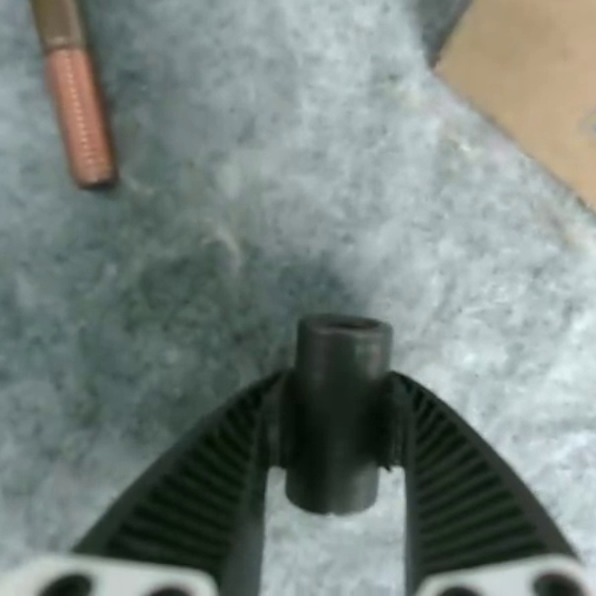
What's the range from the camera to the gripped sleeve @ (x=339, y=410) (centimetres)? 11cm.
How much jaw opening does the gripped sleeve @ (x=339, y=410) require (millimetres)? 20mm.
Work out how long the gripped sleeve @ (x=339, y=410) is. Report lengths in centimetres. 4cm.
